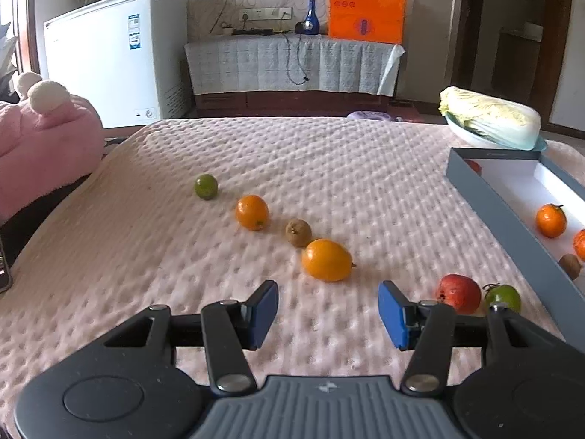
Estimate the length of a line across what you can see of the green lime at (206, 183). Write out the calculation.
True size ~ 2.9 cm
Opposite edges: (206, 173), (206, 200)
Apparent size = 200 - 173 = 27 px
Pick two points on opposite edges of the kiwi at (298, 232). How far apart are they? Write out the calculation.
True size ~ 2.3 cm
Opposite edges: (289, 242), (308, 223)
Apparent size = sqrt((308 - 289)**2 + (242 - 223)**2) = 27 px
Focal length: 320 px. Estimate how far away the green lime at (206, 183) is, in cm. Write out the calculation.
Depth = focal length * true size / apparent size = 320 * 2.9 / 27 = 34.4 cm
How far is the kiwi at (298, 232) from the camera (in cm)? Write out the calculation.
Depth = focal length * true size / apparent size = 320 * 2.3 / 27 = 27.3 cm
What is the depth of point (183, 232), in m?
0.29
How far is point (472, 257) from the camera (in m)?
0.28
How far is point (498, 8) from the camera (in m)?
2.58
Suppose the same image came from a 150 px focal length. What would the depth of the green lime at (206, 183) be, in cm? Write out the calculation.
Depth = focal length * true size / apparent size = 150 * 2.9 / 27 = 16.1 cm
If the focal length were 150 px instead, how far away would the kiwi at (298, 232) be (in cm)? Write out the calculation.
Depth = focal length * true size / apparent size = 150 * 2.3 / 27 = 12.8 cm
